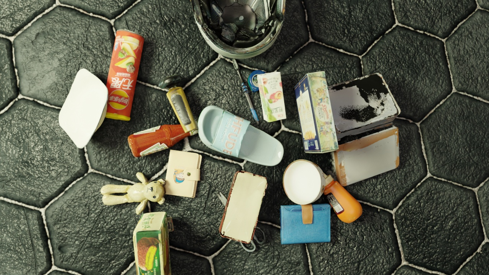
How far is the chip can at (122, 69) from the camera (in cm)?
87.0
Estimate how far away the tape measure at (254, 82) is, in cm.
92.8
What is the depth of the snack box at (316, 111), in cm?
86.0
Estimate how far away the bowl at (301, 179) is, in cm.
90.1
